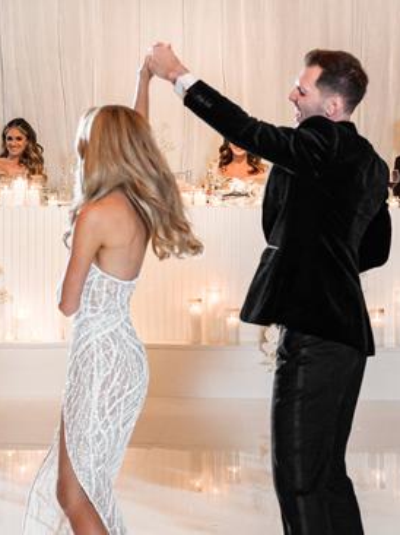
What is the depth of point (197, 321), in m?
6.840
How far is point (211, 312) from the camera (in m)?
6.867
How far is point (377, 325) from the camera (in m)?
6.852
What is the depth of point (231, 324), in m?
6.895
